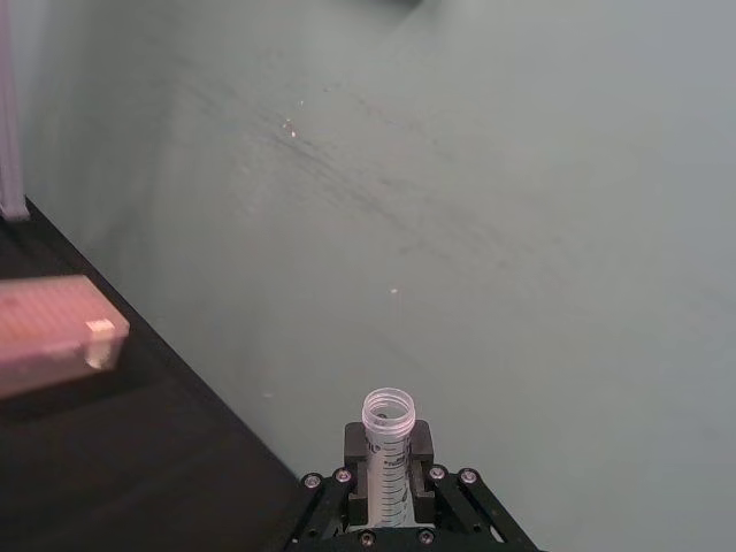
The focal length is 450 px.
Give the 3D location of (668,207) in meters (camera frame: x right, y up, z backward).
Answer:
(0.358, 0.082, -0.532)

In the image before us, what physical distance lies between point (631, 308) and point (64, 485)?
24.01 inches

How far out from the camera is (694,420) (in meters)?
0.54

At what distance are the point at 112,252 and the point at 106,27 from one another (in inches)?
20.35

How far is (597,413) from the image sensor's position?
0.60 m

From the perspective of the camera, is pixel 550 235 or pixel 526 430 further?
pixel 526 430

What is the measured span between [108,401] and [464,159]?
1.735 feet

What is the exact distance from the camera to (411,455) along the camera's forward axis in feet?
0.48

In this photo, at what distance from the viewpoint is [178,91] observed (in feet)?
3.02

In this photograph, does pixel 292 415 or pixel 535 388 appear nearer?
pixel 535 388

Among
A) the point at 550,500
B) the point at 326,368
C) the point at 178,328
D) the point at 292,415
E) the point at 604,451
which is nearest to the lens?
the point at 604,451

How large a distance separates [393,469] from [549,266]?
524 millimetres

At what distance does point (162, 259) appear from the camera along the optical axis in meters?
1.01

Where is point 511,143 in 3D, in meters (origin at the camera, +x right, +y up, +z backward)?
(0.198, 0.183, -0.617)

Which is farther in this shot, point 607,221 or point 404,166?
point 404,166

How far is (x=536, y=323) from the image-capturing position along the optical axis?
628 millimetres

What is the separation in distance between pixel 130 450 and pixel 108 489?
3.8 cm

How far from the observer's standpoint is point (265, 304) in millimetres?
878

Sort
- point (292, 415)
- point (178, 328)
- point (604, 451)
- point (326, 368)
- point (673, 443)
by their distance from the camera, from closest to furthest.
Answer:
point (673, 443), point (604, 451), point (326, 368), point (292, 415), point (178, 328)

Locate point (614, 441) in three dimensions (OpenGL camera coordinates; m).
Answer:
(0.328, -0.218, -0.594)

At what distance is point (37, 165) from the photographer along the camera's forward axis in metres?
1.25

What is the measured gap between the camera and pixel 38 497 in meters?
0.31

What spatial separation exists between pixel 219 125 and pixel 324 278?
37.3 cm
